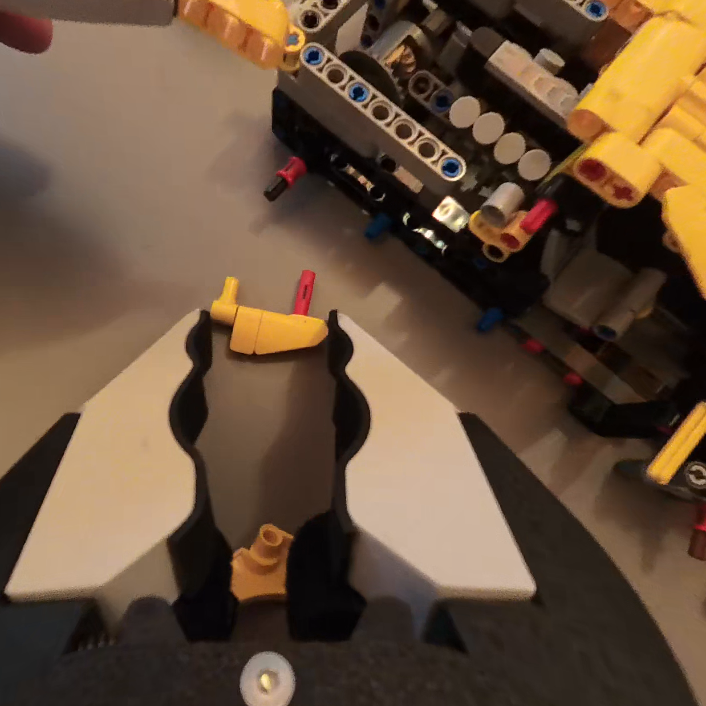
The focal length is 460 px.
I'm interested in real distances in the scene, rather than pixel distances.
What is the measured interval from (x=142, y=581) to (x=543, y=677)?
0.052 meters

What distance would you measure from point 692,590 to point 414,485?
0.138 meters

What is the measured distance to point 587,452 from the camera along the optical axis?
167 mm

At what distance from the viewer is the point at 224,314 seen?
14.3cm

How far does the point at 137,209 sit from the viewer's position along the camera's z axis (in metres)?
0.150

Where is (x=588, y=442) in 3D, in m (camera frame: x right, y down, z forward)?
(0.075, 0.030, 0.167)

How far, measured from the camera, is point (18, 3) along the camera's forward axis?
0.069 m

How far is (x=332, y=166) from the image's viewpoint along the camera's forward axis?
0.158 meters

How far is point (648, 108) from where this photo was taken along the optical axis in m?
0.112

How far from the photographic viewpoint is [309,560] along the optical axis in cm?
13.7

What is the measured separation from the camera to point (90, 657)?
4.6 cm

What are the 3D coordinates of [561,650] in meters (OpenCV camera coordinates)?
(0.024, 0.036, 0.060)

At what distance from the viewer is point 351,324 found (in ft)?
0.414

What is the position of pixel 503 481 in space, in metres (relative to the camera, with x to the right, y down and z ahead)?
(0.024, 0.022, 0.083)

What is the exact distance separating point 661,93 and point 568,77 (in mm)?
56
